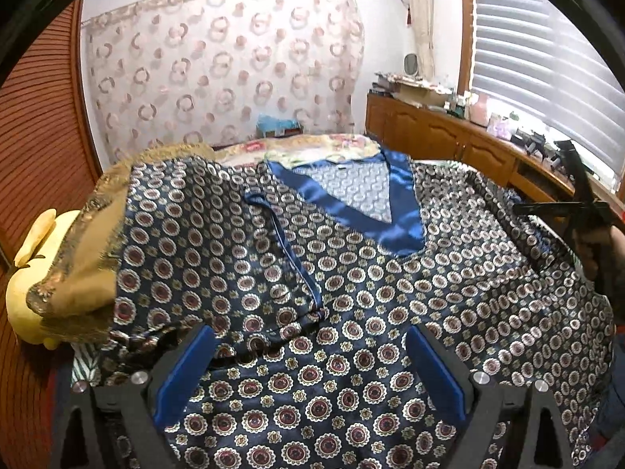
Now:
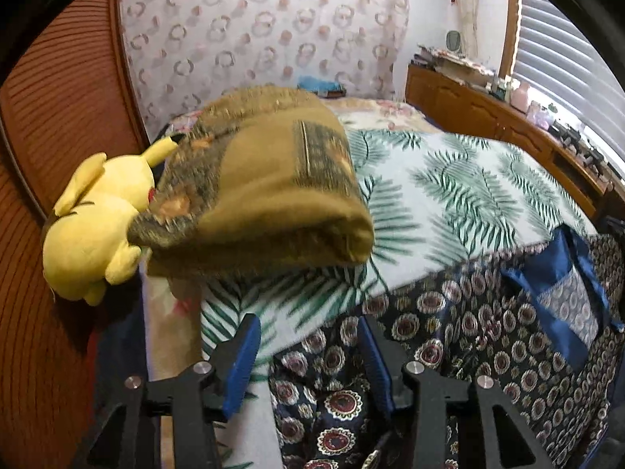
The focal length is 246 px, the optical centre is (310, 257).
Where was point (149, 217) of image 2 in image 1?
[35, 289]
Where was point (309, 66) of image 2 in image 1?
[268, 104]
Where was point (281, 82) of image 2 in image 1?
[241, 124]
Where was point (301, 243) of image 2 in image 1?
[108, 319]
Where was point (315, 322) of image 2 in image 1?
hidden
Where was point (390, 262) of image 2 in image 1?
hidden
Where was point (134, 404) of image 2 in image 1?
on the gripper
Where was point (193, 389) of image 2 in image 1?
on the gripper
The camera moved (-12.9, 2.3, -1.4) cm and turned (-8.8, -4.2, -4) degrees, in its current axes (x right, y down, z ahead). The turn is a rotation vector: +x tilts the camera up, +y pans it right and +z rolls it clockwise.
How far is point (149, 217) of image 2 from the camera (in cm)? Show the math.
Same point in image 1: (35, 289)
Lens distortion: too large to triangulate
Depth by eye ~ 14.6 cm
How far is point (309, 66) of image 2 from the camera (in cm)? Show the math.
Same point in image 1: (268, 104)
Lens distortion: too large to triangulate
Depth by eye ~ 152.4 cm
